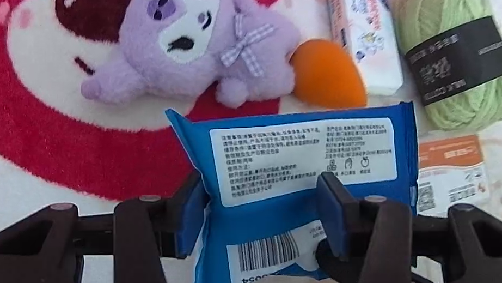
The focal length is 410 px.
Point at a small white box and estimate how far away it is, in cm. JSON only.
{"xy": [365, 36], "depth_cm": 27.4}
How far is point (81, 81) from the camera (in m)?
0.206
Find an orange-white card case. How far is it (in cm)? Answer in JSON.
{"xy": [452, 175], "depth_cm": 24.7}
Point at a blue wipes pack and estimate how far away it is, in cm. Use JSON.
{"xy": [300, 156], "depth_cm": 15.6}
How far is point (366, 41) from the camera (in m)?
0.272
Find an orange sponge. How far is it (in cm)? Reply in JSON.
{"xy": [330, 72], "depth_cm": 24.1}
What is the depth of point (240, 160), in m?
0.146
